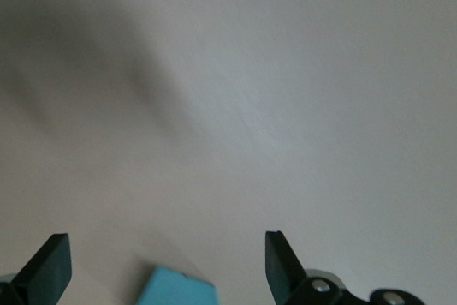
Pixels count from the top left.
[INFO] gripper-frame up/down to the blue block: down by 10.8 cm
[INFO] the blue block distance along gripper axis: 10.6 cm
